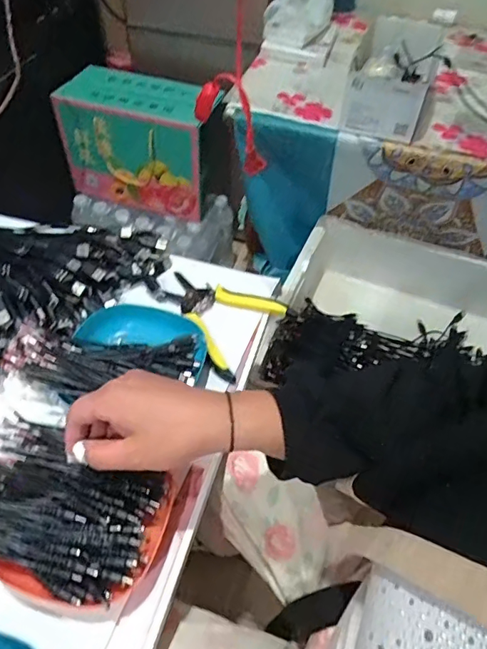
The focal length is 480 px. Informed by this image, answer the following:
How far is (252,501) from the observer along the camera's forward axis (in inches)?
19.13

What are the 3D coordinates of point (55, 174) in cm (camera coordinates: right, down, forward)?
(-42.7, -34.2, 108.4)

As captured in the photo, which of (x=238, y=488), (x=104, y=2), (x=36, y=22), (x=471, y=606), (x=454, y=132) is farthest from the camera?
(x=104, y=2)

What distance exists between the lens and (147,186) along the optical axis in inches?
41.07

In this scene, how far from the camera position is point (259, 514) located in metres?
0.49

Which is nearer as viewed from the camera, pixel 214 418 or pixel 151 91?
pixel 214 418

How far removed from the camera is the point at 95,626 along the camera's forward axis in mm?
364

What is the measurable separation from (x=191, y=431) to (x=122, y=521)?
10.8cm

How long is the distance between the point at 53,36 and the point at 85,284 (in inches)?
27.62

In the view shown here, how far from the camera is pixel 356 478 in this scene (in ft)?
1.22

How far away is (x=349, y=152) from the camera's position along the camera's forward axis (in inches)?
31.46

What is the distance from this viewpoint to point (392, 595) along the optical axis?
10.74 inches

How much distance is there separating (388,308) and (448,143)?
371 mm

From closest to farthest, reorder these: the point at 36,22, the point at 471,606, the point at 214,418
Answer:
the point at 471,606
the point at 214,418
the point at 36,22

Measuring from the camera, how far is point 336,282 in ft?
3.47

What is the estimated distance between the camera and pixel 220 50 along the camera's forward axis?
2.993 feet

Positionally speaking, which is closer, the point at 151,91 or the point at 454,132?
the point at 454,132

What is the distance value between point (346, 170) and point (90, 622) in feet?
2.45

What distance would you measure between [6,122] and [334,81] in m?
0.68

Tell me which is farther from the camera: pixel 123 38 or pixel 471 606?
pixel 123 38

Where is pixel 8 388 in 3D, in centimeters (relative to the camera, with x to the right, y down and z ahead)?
(-24.3, 6.6, 49.4)

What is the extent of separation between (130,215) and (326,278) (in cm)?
47.3

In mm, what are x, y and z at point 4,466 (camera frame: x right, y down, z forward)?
(-202, 120, 406)
